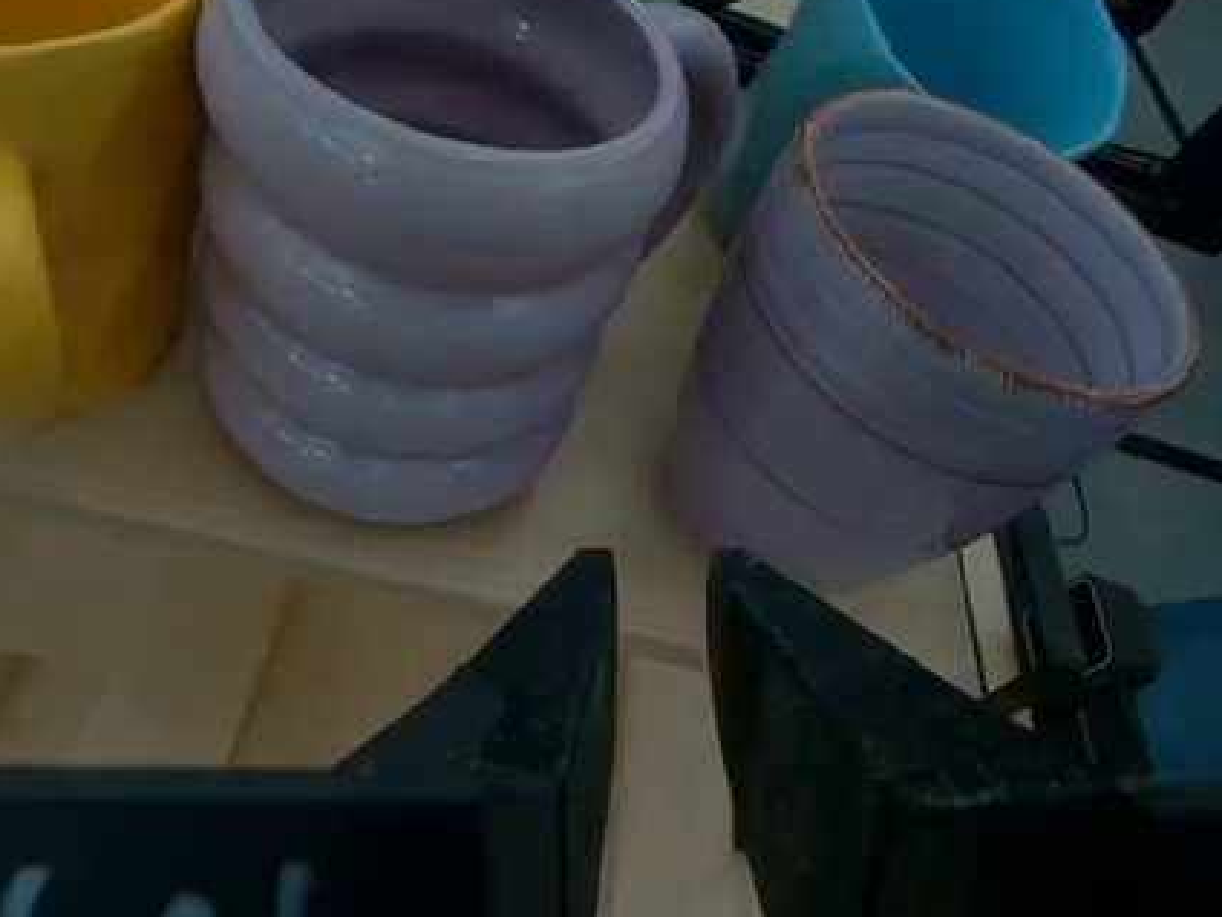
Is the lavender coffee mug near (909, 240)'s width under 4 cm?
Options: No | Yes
No
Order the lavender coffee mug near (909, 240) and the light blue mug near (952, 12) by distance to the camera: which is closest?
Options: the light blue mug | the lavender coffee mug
the lavender coffee mug
